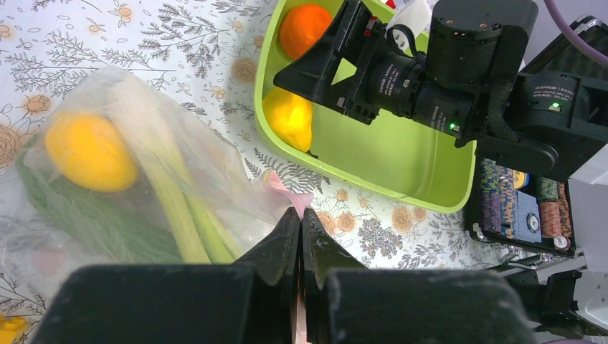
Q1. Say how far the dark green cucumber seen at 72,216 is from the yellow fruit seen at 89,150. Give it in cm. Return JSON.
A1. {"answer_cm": 7.4}

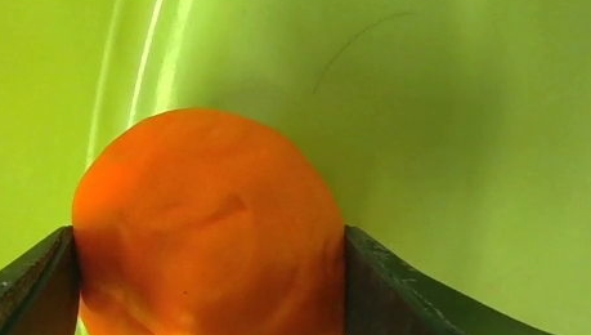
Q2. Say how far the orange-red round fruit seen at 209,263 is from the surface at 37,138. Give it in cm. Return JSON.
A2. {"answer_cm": 11.1}

